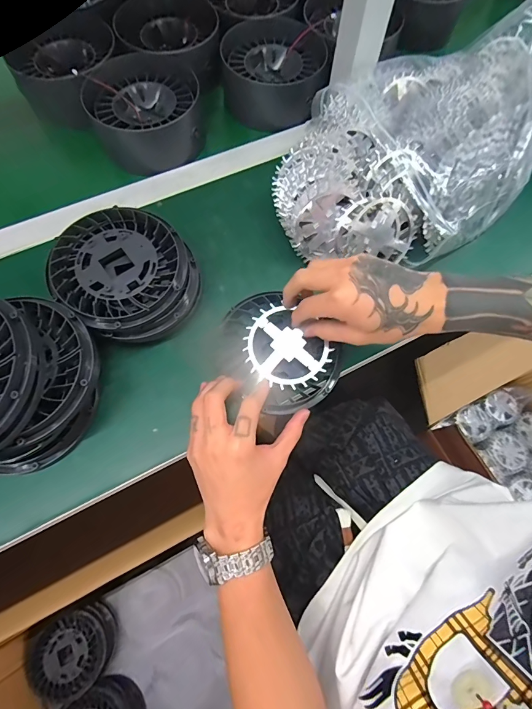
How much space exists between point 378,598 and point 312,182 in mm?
439

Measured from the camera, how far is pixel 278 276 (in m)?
0.40

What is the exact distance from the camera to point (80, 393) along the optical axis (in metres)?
0.31

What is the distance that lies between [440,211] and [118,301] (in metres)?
0.34

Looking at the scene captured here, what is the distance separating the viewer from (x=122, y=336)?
1.159 feet

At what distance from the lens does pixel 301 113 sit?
50.8 cm

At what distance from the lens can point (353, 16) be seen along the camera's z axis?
0.40 meters

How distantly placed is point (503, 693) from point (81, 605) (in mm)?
736

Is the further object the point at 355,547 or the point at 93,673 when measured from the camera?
the point at 93,673

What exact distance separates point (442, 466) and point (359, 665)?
254 mm

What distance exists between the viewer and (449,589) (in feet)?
1.12

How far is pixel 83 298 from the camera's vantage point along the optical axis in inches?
13.39

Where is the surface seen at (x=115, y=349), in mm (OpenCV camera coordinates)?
(-160, -5, 380)

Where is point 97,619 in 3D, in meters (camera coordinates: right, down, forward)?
(-0.325, 0.511, 0.688)

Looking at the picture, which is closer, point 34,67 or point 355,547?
point 355,547

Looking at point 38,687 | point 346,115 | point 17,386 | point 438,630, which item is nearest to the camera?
point 17,386

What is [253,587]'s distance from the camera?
0.31m

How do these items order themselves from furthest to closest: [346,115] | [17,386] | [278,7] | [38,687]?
[38,687] → [278,7] → [346,115] → [17,386]

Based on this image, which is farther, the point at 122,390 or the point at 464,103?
the point at 464,103

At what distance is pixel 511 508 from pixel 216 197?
0.47m

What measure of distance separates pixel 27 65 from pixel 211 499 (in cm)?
61.3

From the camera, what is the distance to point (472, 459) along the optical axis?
0.64m

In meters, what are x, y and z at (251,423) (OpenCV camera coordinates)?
(-0.012, 0.059, 0.304)
